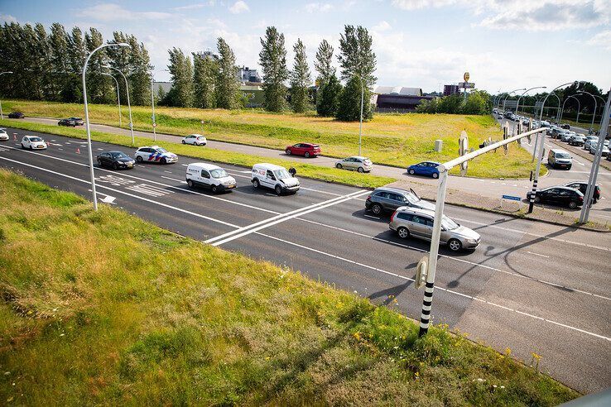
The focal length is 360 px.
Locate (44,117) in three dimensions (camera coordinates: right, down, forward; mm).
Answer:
(-53738, -17799, 73500)

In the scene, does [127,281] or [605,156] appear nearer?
[127,281]

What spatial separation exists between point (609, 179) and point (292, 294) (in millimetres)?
39384

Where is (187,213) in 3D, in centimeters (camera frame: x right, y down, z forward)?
(-736, 65, 2230)

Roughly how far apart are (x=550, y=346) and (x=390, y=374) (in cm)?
563

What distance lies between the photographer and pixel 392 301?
13109mm

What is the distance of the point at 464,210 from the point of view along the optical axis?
24.5m

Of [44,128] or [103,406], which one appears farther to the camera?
[44,128]

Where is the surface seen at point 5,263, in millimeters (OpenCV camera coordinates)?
(-11432, 2286, 13609)

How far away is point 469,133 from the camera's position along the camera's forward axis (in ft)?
230

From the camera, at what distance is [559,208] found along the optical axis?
25969 millimetres

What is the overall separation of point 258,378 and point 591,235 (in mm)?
20848

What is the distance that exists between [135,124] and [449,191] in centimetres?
5986

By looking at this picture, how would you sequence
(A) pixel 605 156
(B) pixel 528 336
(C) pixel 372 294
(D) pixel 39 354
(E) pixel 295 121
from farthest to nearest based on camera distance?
1. (E) pixel 295 121
2. (A) pixel 605 156
3. (C) pixel 372 294
4. (B) pixel 528 336
5. (D) pixel 39 354

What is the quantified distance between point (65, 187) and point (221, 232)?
610 inches

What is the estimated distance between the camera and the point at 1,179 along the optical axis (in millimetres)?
26703

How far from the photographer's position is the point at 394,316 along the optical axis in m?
11.5

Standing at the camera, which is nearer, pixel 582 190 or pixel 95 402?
pixel 95 402

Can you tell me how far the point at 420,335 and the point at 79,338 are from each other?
987 cm

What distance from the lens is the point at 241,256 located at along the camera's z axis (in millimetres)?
16297

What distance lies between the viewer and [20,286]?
489 inches

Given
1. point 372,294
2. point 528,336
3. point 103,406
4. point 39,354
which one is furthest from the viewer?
point 372,294

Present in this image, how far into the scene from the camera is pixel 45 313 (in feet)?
36.3
